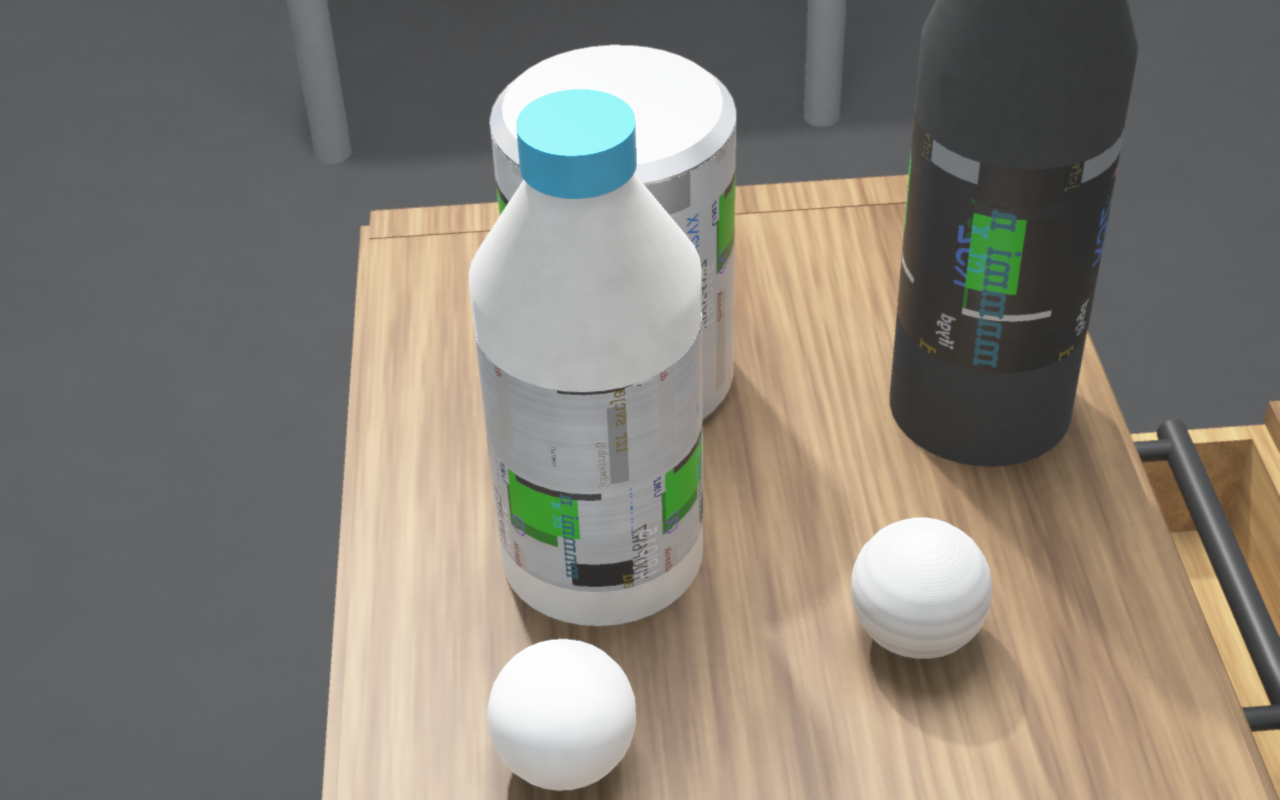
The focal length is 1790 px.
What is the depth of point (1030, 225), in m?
0.509
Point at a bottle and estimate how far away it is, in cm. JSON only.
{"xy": [590, 372], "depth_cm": 46.1}
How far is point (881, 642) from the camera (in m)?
0.503
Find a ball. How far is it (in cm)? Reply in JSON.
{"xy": [921, 588], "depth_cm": 48.9}
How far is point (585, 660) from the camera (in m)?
0.469
